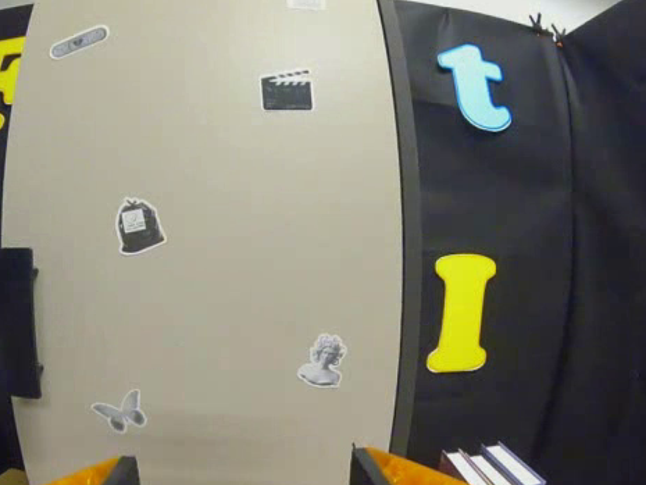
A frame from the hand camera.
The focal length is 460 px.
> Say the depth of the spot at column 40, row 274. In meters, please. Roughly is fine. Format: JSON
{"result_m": 0.35}
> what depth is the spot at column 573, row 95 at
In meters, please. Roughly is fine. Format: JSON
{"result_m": 1.06}
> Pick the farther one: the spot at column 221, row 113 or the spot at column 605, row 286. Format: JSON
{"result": "spot at column 605, row 286"}
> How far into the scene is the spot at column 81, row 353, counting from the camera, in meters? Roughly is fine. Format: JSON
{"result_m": 0.35}
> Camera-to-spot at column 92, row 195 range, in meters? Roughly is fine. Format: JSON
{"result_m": 0.35}
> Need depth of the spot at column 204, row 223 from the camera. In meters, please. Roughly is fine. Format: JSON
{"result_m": 0.37}
